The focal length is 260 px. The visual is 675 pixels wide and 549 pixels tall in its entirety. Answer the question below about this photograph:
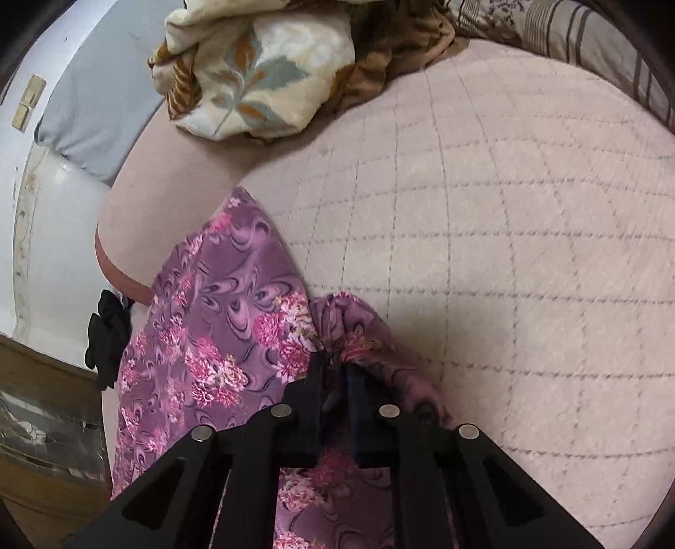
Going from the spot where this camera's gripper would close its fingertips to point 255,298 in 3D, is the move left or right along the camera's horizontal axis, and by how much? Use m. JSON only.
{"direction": "left", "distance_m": 0.052}

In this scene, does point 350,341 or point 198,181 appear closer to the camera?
point 350,341

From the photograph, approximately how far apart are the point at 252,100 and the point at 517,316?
0.29m

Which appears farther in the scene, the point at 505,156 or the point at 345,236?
the point at 345,236

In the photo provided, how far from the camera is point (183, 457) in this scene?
2.04 inches

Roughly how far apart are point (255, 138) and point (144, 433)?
425 mm

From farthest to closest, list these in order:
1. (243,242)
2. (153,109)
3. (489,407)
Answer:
(153,109), (243,242), (489,407)

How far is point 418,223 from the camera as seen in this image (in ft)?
0.43

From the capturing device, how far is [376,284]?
0.443 ft

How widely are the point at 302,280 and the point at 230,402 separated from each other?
0.320ft

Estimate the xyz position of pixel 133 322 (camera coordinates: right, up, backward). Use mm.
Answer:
(-477, -80, -486)

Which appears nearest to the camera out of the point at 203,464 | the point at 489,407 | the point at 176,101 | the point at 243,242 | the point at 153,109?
the point at 203,464

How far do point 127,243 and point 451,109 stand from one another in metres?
0.56

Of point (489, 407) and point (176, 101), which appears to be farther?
point (176, 101)

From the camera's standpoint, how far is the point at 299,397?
3.38 inches

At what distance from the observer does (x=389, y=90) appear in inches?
7.96

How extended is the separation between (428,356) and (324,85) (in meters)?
0.26

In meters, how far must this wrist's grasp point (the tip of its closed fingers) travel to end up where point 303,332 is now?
0.02

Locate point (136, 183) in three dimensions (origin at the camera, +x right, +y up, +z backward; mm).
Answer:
(-361, 193, -348)

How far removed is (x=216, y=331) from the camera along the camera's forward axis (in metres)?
0.18

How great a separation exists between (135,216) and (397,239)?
48.1 centimetres

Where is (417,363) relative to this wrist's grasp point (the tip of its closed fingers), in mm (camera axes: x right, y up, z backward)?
(35, 5, 24)

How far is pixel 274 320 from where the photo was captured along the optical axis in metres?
0.15

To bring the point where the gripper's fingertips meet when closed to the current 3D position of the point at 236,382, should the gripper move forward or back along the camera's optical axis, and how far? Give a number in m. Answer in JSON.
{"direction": "forward", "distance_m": 0.028}

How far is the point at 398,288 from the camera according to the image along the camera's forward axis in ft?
0.41

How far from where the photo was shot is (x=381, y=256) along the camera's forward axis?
140mm

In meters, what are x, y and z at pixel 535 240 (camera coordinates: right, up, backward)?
(0.090, 0.022, -0.089)
